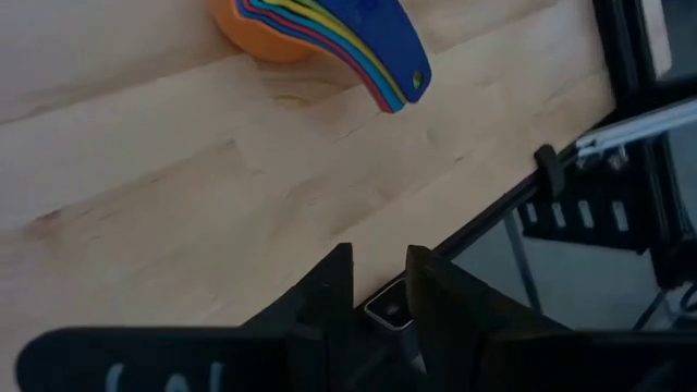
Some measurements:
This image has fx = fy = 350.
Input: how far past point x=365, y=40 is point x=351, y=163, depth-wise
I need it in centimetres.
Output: 7.6 centimeters
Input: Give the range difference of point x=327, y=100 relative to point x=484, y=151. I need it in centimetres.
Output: -8.2 centimeters
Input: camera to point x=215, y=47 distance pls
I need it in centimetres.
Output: 21.5 centimeters
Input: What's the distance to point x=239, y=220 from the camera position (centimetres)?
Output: 22.4 centimeters
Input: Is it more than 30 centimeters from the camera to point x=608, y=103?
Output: Yes
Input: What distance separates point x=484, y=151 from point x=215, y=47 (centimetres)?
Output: 24.7 centimeters
